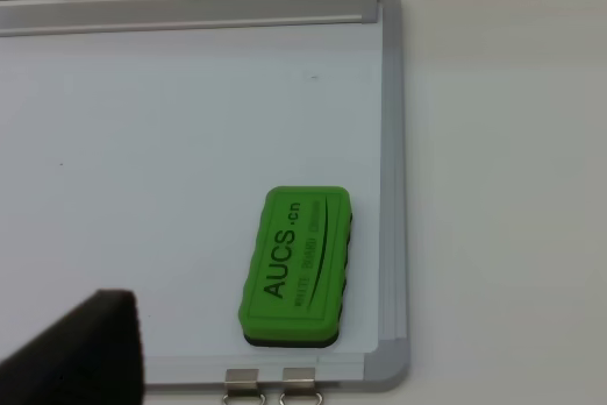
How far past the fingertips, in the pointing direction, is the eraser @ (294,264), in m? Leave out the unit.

0.263

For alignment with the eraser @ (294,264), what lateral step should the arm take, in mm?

left 36

